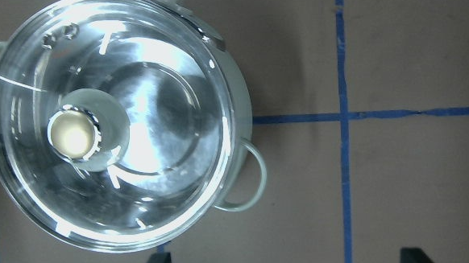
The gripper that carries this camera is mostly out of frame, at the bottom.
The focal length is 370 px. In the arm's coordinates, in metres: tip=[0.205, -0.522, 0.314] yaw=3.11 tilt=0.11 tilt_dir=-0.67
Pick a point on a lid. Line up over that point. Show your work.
Lid: at (114, 121)
Spot straight below the gripper: (287, 161)
Error right in the image ≈ -0.142 m
Error up in the image ≈ 0.058 m
Image right, in the arm's axes = (cos(yaw), sin(yaw)) = (cos(3.11), sin(3.11)) = (-1.000, 0.032)
Image up, in the arm's axes = (-sin(yaw), cos(yaw)) = (-0.032, -1.000)
Move = error right × image right + error up × image up = -0.142 × (-1.000, 0.032) + 0.058 × (-0.032, -1.000) = (0.140, -0.063) m
New position = tip + move = (0.205, -0.522) + (0.140, -0.063) = (0.345, -0.585) m
Distance to move = √(0.140² + (-0.063)²) = 0.154 m
Already lined up (within 0.02 m)? 0.154 ≥ 0.02, so no
